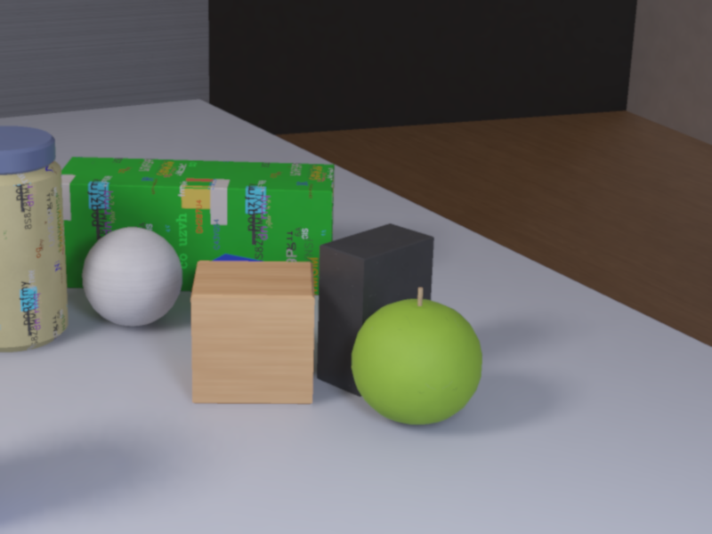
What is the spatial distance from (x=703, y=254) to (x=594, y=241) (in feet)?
0.819

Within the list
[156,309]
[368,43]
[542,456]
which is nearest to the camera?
[542,456]

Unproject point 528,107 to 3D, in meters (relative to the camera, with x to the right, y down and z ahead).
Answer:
(0.557, -0.517, 4.334)

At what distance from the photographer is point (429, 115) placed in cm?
420.8

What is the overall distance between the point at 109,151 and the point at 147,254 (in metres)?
0.464

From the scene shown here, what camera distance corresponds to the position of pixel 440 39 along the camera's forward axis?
4.137m

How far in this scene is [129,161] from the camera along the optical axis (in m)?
0.971

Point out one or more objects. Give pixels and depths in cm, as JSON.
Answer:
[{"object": "ball", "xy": [132, 277], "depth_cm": 84.1}]

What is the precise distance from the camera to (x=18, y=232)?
0.803m

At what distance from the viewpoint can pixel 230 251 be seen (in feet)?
3.048

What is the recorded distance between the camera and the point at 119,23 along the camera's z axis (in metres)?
1.437

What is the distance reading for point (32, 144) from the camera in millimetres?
803

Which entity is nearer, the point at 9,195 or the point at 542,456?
the point at 542,456

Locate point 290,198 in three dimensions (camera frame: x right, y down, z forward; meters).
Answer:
(-0.045, -0.047, 0.916)

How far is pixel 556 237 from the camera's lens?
3183 mm

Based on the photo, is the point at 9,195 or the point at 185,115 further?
the point at 185,115

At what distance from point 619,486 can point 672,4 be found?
146.28 inches

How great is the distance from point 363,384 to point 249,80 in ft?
10.773
